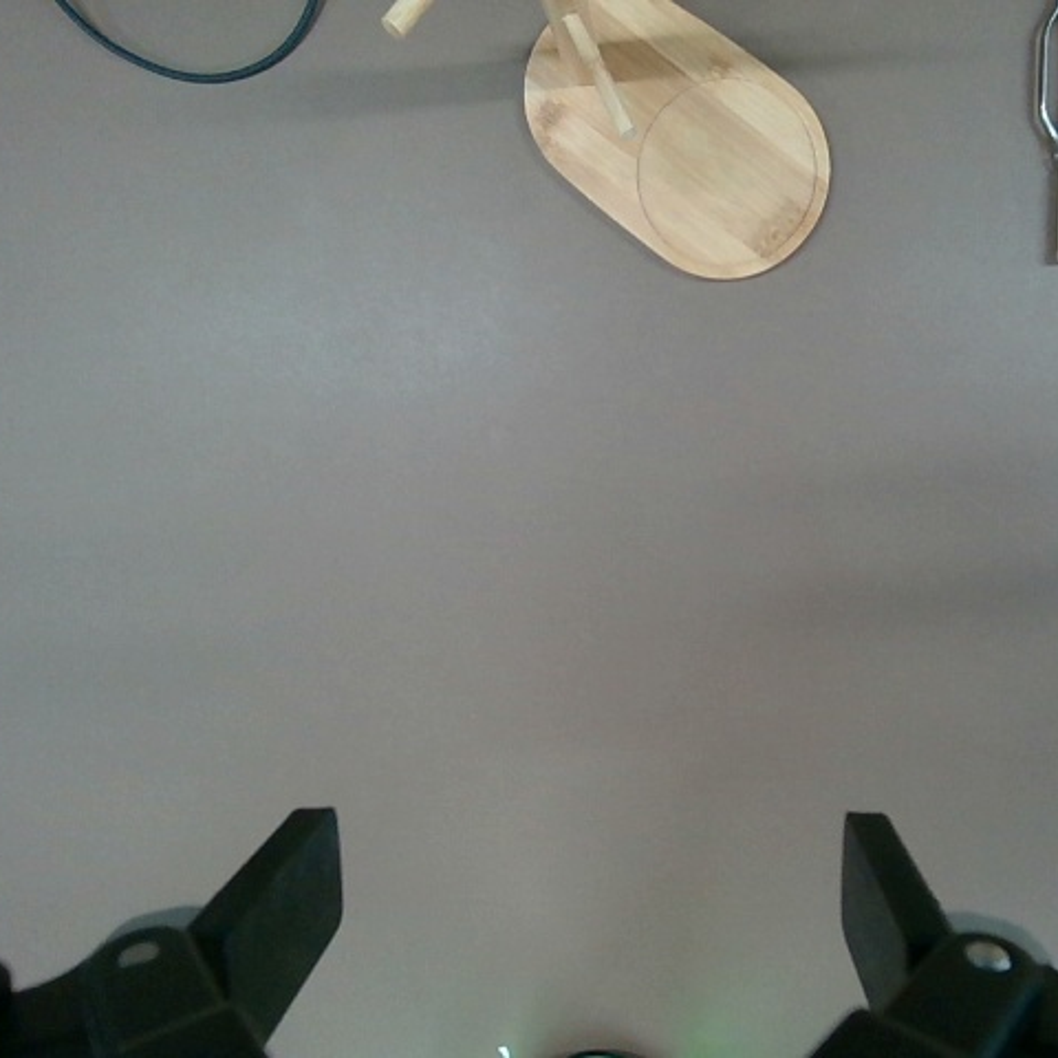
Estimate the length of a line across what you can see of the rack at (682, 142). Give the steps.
Real size ≈ 13.7 cm
Opposite edges: (604, 213), (733, 42)
Apparent size = √((733 - 604)² + (213 - 42)²) = 214 px
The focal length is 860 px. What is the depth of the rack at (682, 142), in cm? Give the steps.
Depth = focal length · real size / apparent size = 860 · 13.7 / 214 = 55.1 cm
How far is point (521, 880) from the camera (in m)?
0.670
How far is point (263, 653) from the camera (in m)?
0.642
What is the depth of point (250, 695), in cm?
64.8
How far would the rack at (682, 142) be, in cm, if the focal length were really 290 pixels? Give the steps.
Depth = focal length · real size / apparent size = 290 · 13.7 / 214 = 18.6 cm
